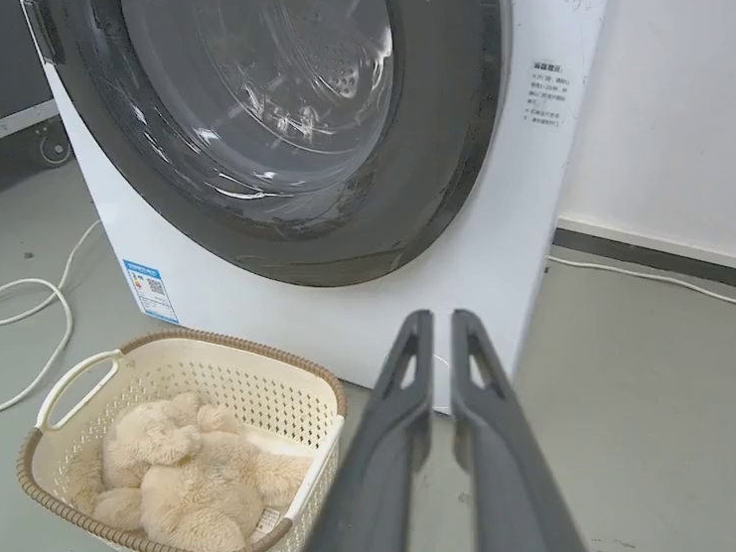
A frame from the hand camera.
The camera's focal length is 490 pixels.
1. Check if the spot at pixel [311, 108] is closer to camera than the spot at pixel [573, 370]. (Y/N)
Y
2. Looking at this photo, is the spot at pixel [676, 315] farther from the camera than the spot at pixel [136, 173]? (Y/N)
Y
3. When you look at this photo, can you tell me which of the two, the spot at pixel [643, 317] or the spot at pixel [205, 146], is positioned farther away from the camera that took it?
spot at pixel [643, 317]
